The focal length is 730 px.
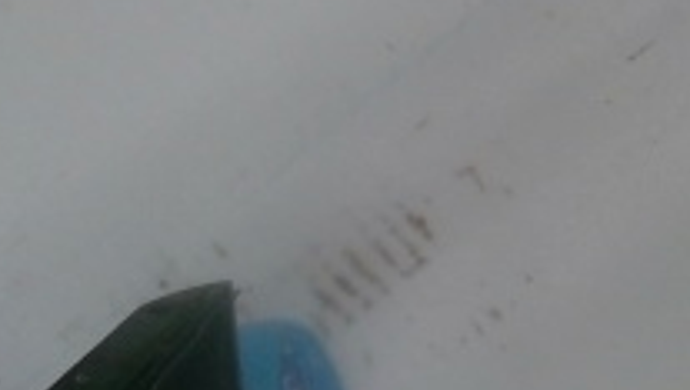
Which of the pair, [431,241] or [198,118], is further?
[198,118]

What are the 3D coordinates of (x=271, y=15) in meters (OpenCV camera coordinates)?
(-0.033, -0.085, 0.364)

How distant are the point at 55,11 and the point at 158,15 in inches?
2.01

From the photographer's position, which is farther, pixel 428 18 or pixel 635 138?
pixel 428 18

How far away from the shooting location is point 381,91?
35.1cm

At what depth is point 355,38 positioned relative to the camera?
1.167ft

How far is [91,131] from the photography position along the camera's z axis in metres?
0.37

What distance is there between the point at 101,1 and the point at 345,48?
0.396ft

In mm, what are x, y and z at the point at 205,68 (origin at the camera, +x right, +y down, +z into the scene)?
(-65, -59, 366)

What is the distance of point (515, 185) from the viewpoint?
0.34 metres

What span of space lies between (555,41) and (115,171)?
219 millimetres

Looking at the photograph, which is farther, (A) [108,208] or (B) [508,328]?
(A) [108,208]

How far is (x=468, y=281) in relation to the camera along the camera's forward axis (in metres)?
0.33

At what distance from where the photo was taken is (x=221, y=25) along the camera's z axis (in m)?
0.37

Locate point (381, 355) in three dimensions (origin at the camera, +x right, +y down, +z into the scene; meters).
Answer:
(0.018, 0.075, 0.336)

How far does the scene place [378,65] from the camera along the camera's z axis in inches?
13.88

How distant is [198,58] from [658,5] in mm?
220

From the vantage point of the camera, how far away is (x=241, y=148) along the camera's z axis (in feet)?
1.18

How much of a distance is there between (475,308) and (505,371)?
33 mm

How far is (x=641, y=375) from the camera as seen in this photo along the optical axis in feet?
1.03

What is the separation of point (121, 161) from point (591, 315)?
235 mm
